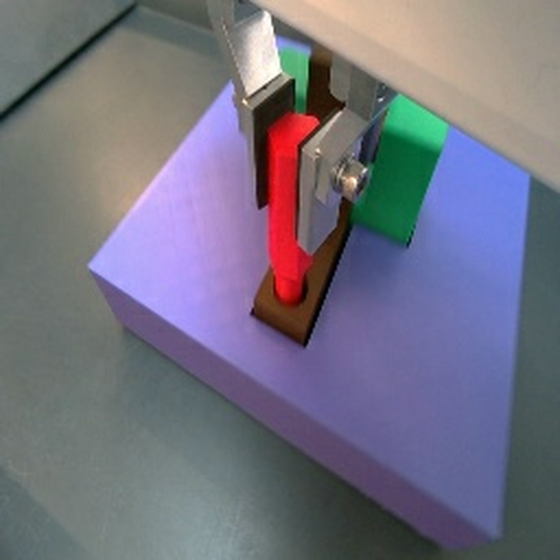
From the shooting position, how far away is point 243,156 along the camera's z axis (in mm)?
242

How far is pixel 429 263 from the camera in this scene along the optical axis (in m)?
0.201

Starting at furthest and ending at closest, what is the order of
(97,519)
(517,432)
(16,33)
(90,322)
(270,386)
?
(16,33) → (90,322) → (517,432) → (97,519) → (270,386)

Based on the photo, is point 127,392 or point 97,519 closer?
point 97,519

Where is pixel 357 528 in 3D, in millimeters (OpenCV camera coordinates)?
(47, 104, 189)

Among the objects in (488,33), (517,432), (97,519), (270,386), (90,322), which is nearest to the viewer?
(488,33)

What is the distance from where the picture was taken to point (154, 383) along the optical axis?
22.5 centimetres

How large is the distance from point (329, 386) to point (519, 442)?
136 mm

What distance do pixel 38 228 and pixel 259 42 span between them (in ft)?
0.811

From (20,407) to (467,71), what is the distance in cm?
26.9

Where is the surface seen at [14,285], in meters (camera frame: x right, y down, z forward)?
(-0.199, 0.003, 0.259)

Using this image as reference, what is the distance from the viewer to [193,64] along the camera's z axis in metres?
0.390

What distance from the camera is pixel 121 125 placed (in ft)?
1.121

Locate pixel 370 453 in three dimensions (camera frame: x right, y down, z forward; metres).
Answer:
(0.044, 0.060, 0.155)

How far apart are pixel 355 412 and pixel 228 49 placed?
0.428 ft

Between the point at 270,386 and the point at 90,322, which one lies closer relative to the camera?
the point at 270,386

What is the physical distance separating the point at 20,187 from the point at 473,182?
371mm

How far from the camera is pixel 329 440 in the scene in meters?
0.169

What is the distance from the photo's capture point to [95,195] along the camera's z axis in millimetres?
299

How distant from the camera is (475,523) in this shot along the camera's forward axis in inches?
5.59

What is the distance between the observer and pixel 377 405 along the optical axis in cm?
16.4

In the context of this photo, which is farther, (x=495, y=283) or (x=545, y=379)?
(x=545, y=379)

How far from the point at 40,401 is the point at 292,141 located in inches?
8.12
